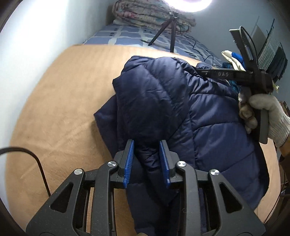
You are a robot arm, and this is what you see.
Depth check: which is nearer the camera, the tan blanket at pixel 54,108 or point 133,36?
tan blanket at pixel 54,108
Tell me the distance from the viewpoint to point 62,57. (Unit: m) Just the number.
0.245
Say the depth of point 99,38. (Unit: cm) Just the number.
47.1
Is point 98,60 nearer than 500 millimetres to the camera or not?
yes
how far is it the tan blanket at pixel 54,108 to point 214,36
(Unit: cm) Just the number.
209.1
